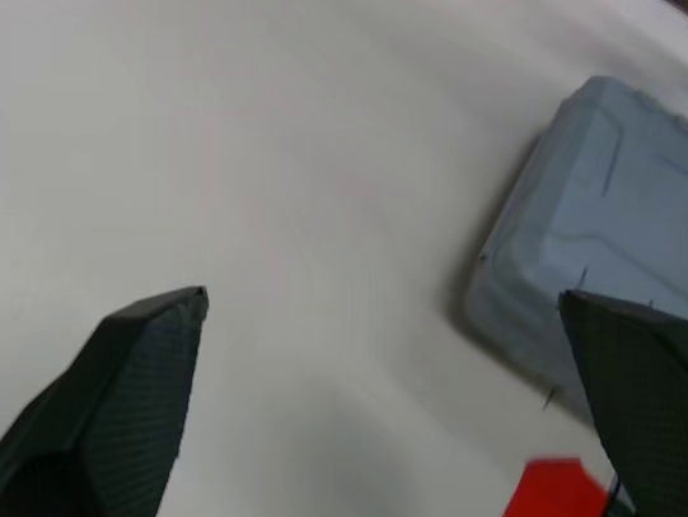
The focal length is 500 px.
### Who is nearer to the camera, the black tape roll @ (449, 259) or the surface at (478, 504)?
I'd need a view that shows the black tape roll, and this one doesn't.

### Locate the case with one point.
(609, 260)

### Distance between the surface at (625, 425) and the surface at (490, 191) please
0.180 meters

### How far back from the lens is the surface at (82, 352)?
0.067 meters

